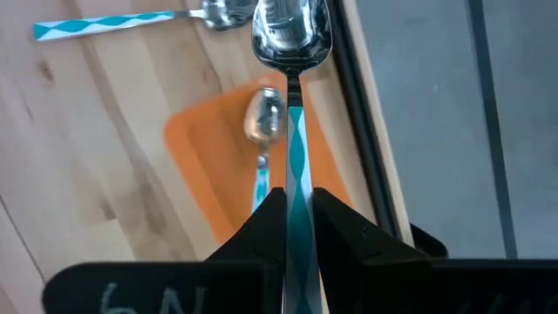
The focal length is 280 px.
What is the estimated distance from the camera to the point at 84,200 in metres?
0.281

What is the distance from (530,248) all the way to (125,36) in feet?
6.921

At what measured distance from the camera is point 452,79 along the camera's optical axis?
1297 millimetres

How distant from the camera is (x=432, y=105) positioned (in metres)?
1.292

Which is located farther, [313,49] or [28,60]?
[28,60]

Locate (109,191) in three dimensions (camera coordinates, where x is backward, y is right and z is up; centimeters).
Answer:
(-28.5, -17.0, -3.7)

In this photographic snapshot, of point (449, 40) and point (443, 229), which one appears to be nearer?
point (449, 40)

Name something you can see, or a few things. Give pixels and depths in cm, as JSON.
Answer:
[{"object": "silver spoon", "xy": [290, 35], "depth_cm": 13.6}]

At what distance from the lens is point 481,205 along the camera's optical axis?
1.430 m

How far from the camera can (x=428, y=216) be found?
137.0 cm

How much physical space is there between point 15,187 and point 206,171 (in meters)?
0.178

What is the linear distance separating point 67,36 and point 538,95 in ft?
6.369

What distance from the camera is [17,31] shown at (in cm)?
25.3

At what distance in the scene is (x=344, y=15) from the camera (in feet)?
0.976

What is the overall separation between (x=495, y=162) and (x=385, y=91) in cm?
74.3

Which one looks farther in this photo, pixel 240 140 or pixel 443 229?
pixel 443 229

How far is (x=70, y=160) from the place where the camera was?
10.80 inches

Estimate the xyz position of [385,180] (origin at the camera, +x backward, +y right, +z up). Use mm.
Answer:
(-330, 126, -31)
